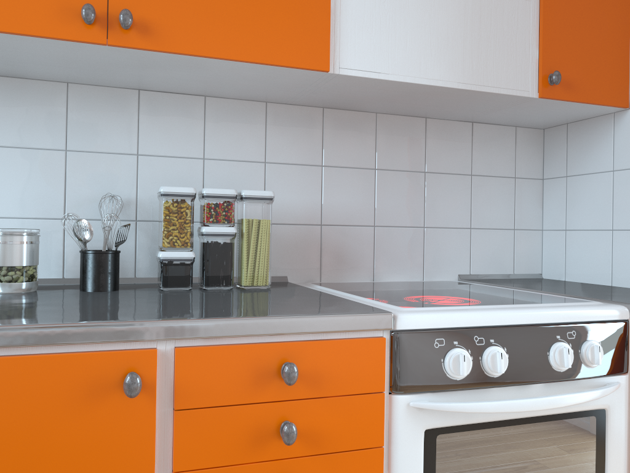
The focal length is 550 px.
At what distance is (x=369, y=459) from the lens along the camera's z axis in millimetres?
1035

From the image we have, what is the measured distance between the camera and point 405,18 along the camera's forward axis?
4.68 ft

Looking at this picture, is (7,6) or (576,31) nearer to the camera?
(7,6)

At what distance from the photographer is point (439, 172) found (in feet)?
6.12

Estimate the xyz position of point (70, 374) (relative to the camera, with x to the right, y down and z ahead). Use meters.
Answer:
(-0.36, 0.23, 0.86)

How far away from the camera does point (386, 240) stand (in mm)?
1797

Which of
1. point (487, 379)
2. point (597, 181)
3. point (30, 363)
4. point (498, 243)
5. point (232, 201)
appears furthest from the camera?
point (498, 243)

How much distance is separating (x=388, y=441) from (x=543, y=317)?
429 mm

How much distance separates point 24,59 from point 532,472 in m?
1.48

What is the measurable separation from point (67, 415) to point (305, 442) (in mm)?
410

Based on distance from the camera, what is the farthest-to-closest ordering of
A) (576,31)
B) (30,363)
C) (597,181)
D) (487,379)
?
(597,181) > (576,31) > (487,379) > (30,363)

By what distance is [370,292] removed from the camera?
141cm

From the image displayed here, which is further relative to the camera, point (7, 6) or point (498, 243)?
point (498, 243)

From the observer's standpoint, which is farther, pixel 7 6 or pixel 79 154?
pixel 79 154

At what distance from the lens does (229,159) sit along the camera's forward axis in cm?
163

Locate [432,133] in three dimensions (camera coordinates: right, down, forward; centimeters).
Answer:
(46, -33, 185)

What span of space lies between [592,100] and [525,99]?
0.71 ft

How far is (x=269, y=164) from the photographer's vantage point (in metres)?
1.67

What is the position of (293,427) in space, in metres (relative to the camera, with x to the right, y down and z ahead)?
(-0.01, 0.35, 0.96)

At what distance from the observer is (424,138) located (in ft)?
6.05

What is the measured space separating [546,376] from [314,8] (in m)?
0.99

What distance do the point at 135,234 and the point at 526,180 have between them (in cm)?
138

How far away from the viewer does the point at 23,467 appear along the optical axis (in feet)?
2.76
